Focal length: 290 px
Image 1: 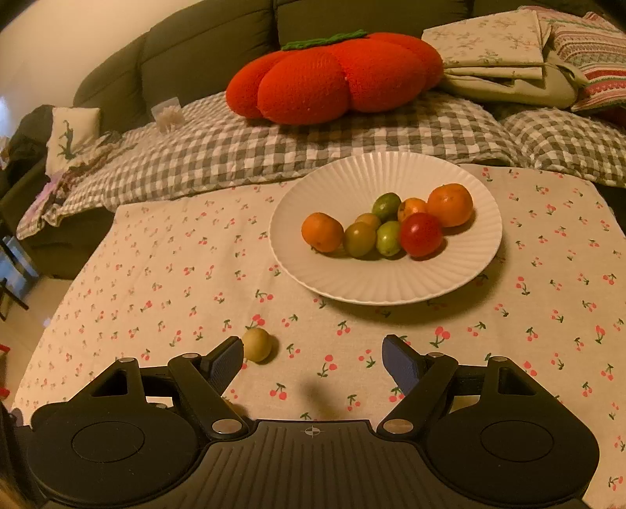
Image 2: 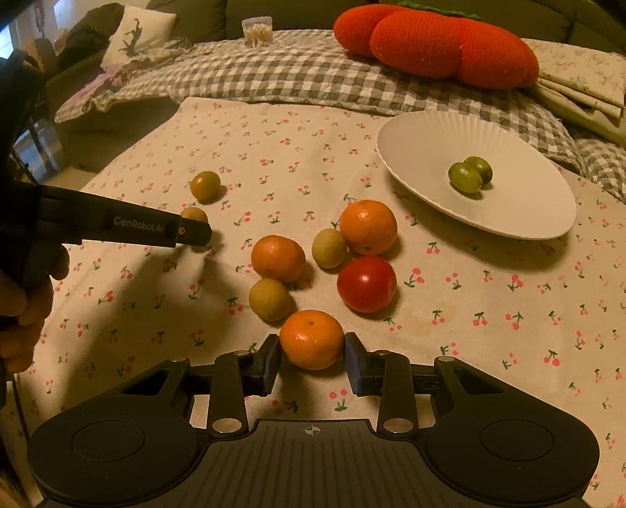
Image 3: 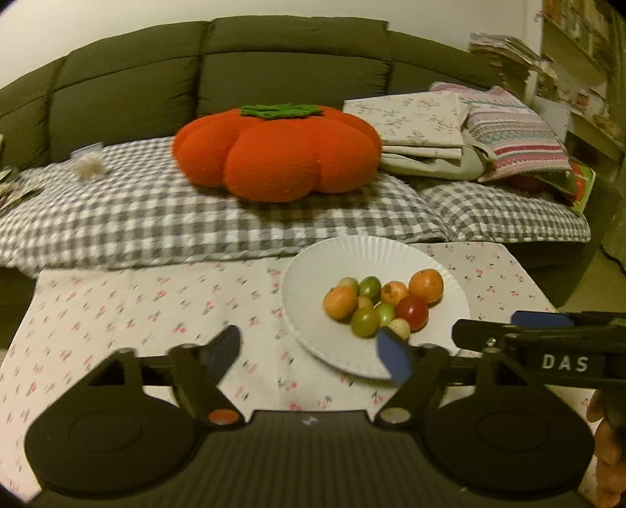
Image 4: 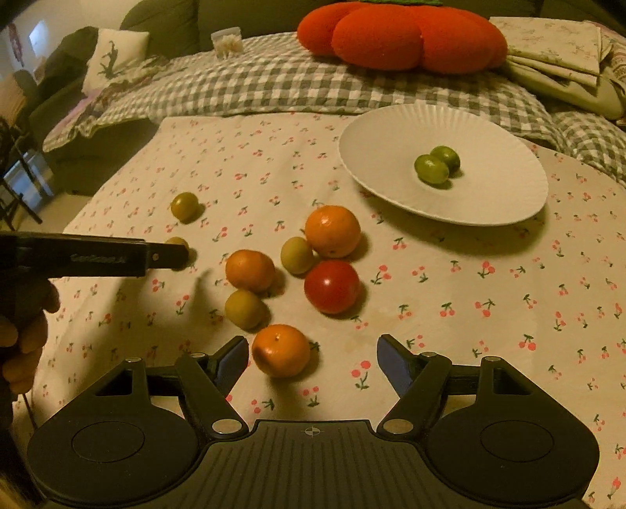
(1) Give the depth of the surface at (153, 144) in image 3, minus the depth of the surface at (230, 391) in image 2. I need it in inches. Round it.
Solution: 22 in.
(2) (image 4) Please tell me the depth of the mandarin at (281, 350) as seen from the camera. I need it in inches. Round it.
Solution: 6 in.
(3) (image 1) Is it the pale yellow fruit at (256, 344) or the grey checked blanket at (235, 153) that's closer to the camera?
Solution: The pale yellow fruit.
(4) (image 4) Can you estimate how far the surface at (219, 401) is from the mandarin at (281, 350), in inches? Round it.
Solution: 4 in.
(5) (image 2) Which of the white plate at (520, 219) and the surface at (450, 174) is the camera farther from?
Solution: The surface at (450, 174).
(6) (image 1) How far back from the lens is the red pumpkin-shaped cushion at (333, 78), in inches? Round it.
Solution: 12 in.
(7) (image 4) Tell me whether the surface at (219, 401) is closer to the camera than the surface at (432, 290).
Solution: Yes.
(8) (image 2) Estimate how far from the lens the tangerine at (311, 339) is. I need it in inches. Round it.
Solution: 5 in.
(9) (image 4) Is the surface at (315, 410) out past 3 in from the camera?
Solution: Yes.
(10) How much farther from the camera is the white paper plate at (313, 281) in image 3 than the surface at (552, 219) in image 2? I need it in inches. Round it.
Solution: 6 in.
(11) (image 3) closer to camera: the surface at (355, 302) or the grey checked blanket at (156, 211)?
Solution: The surface at (355, 302).
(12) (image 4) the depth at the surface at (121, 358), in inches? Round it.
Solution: 8 in.
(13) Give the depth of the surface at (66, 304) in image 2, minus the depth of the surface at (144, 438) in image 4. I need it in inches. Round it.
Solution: 6 in.
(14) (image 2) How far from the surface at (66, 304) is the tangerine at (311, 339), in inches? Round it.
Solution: 10 in.
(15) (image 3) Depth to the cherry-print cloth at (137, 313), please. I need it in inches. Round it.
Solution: 12 in.
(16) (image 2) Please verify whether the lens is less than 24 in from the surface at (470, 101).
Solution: Yes.
